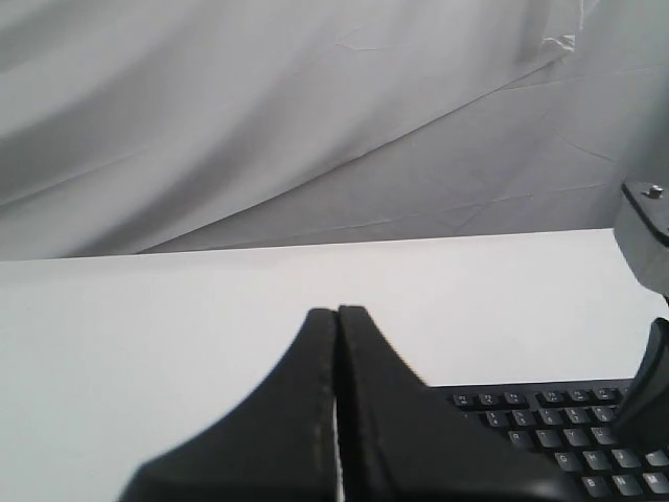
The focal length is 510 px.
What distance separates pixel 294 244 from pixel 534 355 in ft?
1.623

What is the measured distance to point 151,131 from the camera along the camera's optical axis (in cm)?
70.8

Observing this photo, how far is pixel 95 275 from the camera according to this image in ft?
1.576

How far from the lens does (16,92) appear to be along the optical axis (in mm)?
679

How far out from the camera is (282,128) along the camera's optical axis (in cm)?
69.9

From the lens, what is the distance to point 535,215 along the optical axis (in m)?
0.760

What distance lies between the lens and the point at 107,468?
1.016 feet

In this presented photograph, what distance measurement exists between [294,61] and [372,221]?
253 mm

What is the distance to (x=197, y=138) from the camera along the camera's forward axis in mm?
713

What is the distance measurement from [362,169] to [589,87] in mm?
308

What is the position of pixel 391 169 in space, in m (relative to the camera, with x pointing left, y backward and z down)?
(-0.083, -0.723, -0.081)

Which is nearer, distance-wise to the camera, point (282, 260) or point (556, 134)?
point (282, 260)

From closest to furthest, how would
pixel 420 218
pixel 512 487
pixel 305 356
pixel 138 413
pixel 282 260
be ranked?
pixel 512 487
pixel 305 356
pixel 138 413
pixel 282 260
pixel 420 218

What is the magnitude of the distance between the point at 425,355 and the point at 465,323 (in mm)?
41

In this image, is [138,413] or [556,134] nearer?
[138,413]

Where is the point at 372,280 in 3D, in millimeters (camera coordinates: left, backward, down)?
(-33, -424, 44)

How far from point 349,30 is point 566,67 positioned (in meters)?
0.275

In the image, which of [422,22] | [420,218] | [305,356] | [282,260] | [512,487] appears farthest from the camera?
[420,218]

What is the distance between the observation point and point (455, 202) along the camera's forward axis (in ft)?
2.454

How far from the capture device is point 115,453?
31.8 centimetres

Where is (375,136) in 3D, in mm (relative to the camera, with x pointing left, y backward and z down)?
(-59, -699, -124)

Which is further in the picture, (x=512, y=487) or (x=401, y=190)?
(x=401, y=190)

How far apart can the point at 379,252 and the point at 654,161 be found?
478 mm
